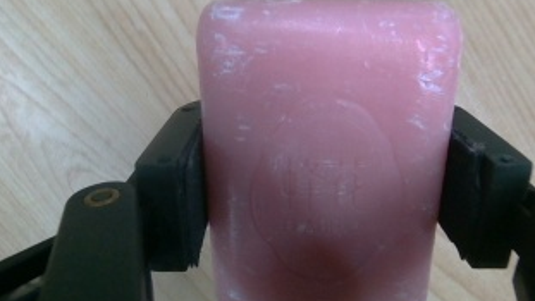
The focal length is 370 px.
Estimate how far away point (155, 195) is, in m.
0.07
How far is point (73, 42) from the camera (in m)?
0.14
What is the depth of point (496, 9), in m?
0.15
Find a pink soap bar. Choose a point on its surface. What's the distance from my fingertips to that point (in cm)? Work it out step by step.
Where the fingertips would meet: pixel (324, 143), depth ≈ 11.2 cm
Pink soap bar: pixel (329, 71), depth ≈ 6.9 cm
Ahead = object depth - fingertip depth = 6.9 - 11.2 = -4.3 cm
Right of the fingertips ≈ -0.3 cm
Down from the fingertips ≈ -1.7 cm
Distance = sqrt(ahead^2 + right^2 + down^2) = sqrt((-4.3)^2 + (-0.3)^2 + (-1.7)^2) = 4.6 cm
